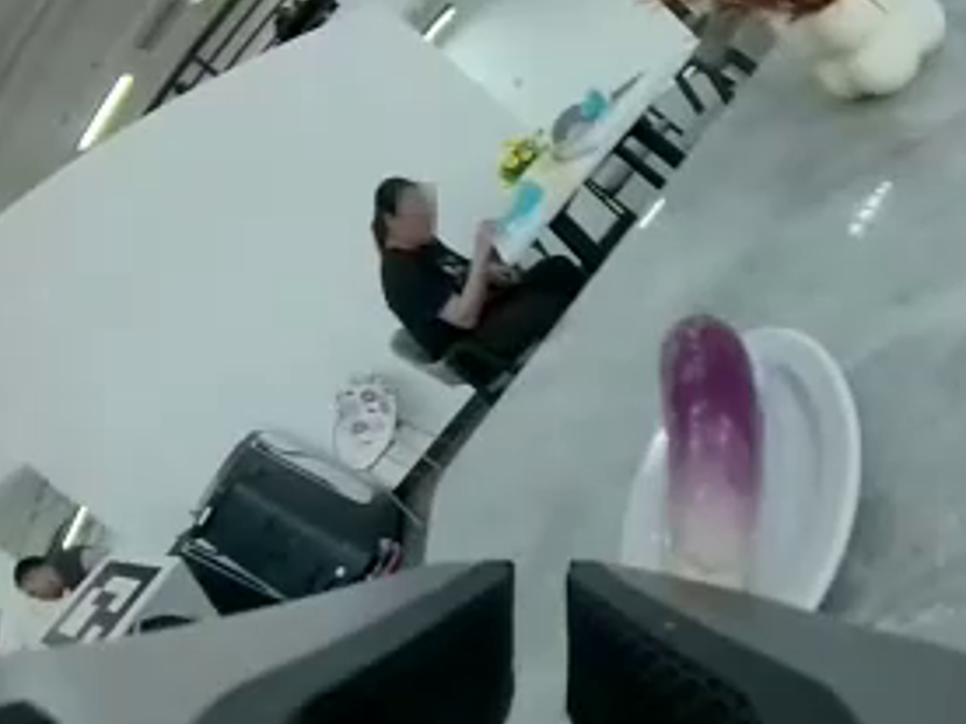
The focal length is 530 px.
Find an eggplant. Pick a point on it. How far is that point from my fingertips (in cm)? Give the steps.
Where the fingertips would meet: at (515, 568), depth ≈ 10.7 cm
Eggplant: at (705, 431), depth ≈ 22.2 cm
Ahead = object depth - fingertip depth = 22.2 - 10.7 = 11.5 cm
Right of the fingertips ≈ 7.5 cm
Down from the fingertips ≈ -0.4 cm
Distance = √(ahead² + right² + down²) = √(11.5² + 7.5² + (-0.4)²) = 13.7 cm
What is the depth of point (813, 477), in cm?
20.4
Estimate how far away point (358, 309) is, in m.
3.023
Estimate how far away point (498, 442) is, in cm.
53.5
